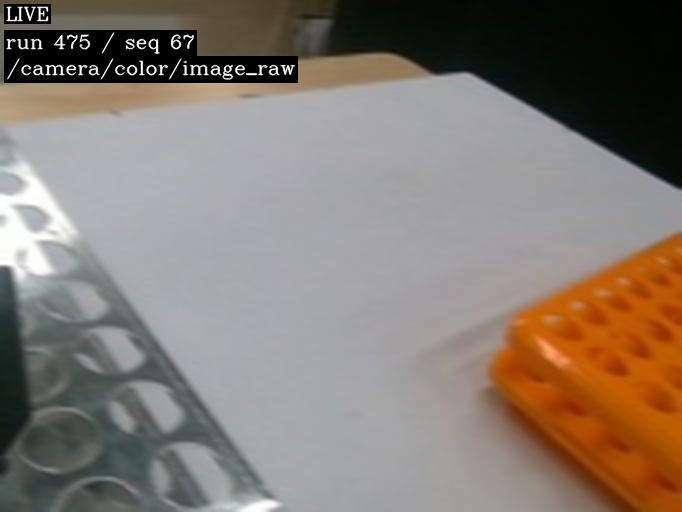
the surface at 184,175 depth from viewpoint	16.5 in
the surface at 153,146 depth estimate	17.3 in
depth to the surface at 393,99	24.2 in
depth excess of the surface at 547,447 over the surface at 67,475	6.1 in
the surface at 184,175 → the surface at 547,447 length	10.1 in
